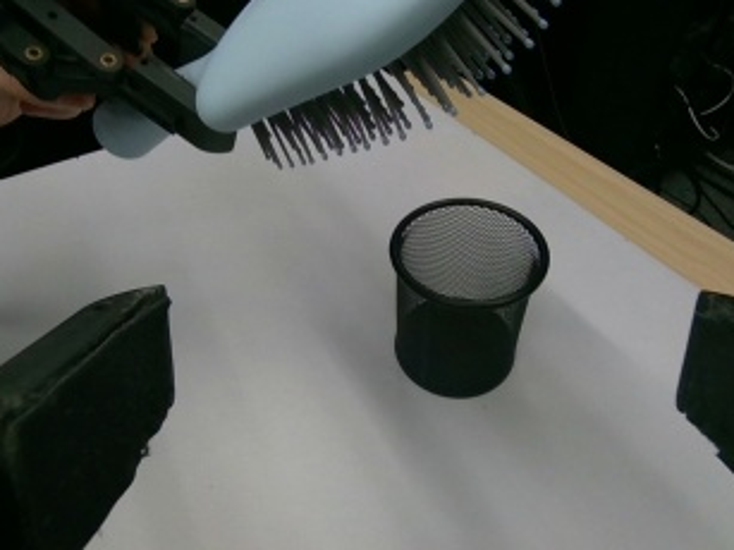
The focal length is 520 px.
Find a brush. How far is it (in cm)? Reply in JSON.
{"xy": [326, 46], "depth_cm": 13.3}
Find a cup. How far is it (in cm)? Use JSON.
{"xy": [469, 249], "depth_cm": 33.3}
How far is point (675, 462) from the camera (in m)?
0.305
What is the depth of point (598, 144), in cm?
144.1
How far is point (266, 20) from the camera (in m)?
0.145
